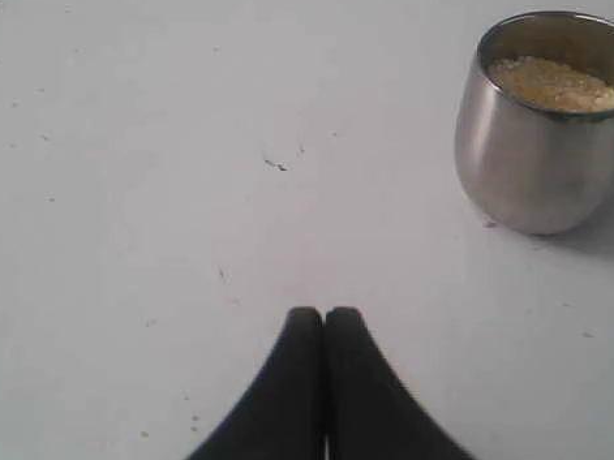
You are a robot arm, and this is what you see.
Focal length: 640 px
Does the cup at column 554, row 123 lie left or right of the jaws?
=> The cup at column 554, row 123? right.
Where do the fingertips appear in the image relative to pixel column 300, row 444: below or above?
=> In the image, the fingertips are above pixel column 300, row 444.
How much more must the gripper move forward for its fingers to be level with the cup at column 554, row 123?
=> Around 11.4 centimetres to go.
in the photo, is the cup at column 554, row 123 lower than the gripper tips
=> No.
